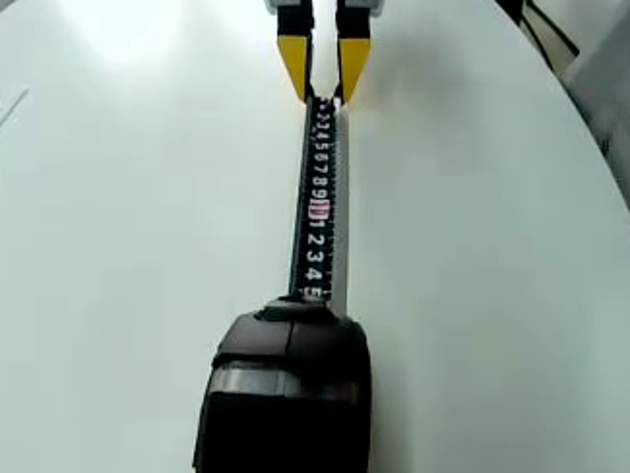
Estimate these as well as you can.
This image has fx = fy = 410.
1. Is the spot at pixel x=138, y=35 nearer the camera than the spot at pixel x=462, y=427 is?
nope
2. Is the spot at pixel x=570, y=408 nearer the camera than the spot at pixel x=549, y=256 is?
yep
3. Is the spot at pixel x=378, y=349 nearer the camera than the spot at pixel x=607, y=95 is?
yep
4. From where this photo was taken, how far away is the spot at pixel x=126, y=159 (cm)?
27 cm
